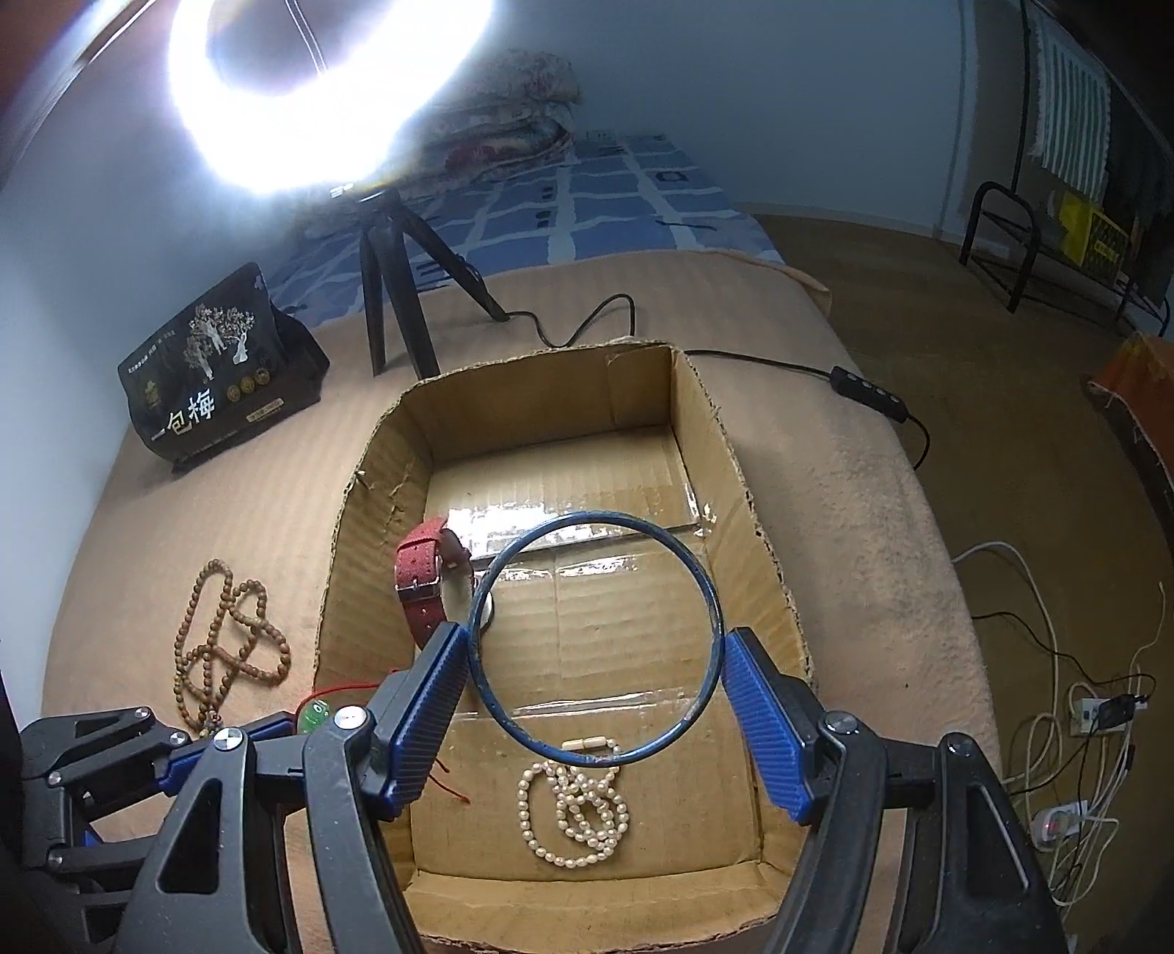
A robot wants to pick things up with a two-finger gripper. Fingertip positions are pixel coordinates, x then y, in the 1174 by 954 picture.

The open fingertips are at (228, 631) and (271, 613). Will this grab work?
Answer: No

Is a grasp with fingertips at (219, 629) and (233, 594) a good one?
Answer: No

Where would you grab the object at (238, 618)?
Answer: [[238, 640], [254, 602]]

